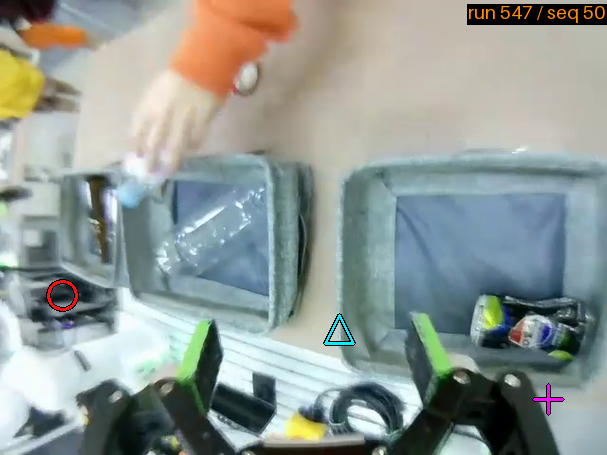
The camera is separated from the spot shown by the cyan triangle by 346 millimetres.
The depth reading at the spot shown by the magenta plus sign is 307 millimetres.
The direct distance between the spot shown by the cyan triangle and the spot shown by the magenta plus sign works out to 285 millimetres.
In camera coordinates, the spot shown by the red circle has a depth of 1932 millimetres.
